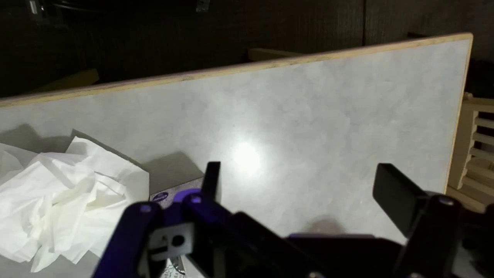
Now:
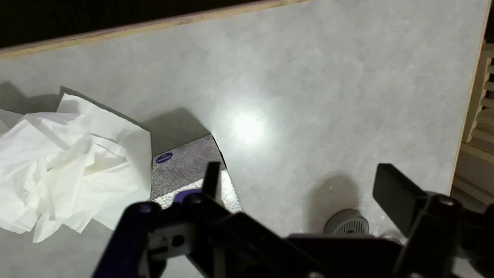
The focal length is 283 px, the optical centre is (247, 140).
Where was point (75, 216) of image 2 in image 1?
[72, 247]
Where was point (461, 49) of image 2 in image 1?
[442, 108]
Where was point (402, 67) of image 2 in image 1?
[386, 122]
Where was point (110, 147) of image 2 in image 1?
[111, 185]
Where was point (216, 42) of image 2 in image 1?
[215, 96]
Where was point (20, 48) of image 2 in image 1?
[41, 96]
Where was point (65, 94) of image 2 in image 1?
[75, 137]
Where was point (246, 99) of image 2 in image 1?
[239, 146]
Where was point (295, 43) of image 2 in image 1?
[286, 99]
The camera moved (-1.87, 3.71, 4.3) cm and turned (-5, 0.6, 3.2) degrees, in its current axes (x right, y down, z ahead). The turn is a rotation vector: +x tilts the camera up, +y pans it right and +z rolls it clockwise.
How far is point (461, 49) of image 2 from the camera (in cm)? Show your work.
Match in image 1: (442, 108)
Lens distortion: small
Corrected for the turn = (442, 108) rotated by (5, -0.6, -3.2) degrees = (438, 72)
Shift in x = 438 - 461 = -23 px
Pixels from centre = 438 - 247 = 191 px
Depth = (focal length × move right - pixels from centre × move ahead) / shift = (283 × (-1.87) - 191 × 4.3) / (-23) = (-529.21 - 821.3) / (-23) = -1350.51 / (-23) = 58.7 cm
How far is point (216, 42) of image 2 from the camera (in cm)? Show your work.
Match in image 1: (215, 96)
Lens distortion: small
Corrected for the turn = (215, 96) rotated by (5, -0.6, -3.2) degrees = (208, 72)
Shift in y = 72 - 42 = 30 px
Pixels from centre = 72 - 140 = -68 px
Depth = (focal length × move down - pixels from centre × move ahead) / shift = (283 × 3.71 - (-68) × 4.3) / 30 = (1049.93 - (-292.4)) / 30 = 1342.33 / 30 = 44.7 cm
